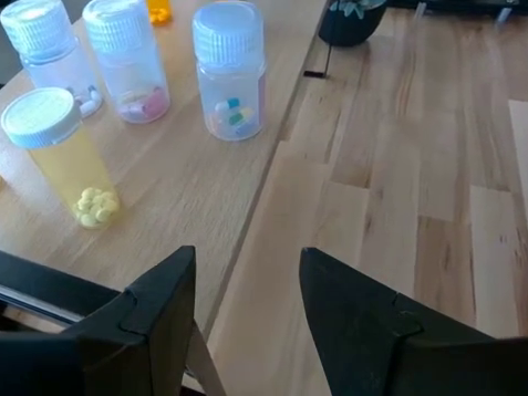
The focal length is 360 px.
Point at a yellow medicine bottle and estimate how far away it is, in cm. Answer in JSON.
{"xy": [40, 120], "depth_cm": 12.2}
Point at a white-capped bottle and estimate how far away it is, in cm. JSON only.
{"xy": [120, 28], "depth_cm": 16.8}
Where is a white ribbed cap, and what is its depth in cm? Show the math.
Position in the image: (227, 21)
Edges: (193, 35), (262, 33)
Size in the image = √((262 − 193)² + (35 − 33)²) = 69 px
Physical size ≈ 3.1 cm
Distance from the camera = focal length × physical size ÷ size in the image = 360 × 3.1 ÷ 69 = 16.2 cm
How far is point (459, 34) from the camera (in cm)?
49.5
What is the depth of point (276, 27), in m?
0.264
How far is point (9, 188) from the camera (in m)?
0.188
